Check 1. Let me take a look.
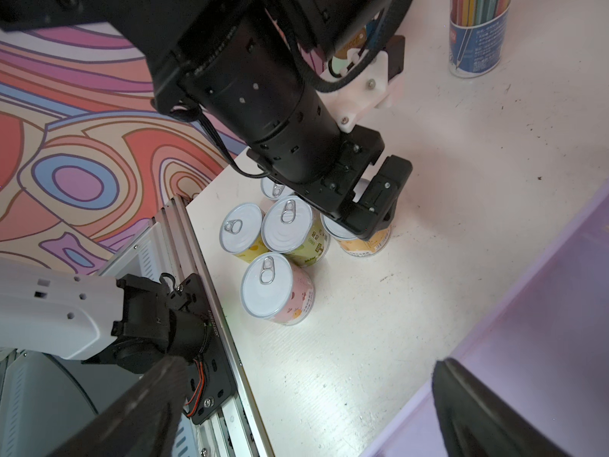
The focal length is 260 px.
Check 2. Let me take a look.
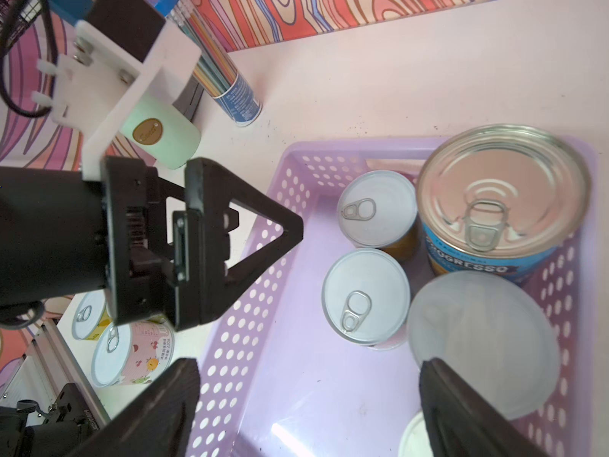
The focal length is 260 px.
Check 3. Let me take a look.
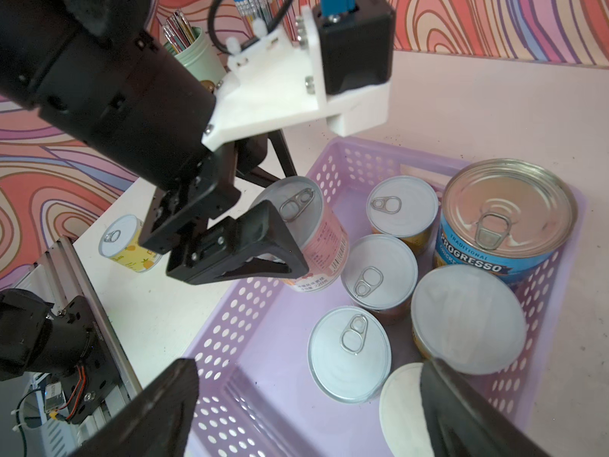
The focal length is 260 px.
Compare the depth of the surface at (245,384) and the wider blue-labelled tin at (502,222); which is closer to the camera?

wider blue-labelled tin at (502,222)

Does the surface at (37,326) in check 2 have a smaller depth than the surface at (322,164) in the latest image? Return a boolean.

False

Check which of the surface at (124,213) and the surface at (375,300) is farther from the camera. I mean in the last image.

surface at (124,213)

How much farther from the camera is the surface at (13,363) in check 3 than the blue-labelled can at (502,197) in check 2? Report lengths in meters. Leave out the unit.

0.174

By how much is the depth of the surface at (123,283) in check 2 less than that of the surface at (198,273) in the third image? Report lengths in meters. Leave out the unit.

0.039

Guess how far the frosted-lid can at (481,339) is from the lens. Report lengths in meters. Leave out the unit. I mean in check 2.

0.147

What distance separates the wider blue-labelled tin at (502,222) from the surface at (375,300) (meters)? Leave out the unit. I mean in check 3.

0.122

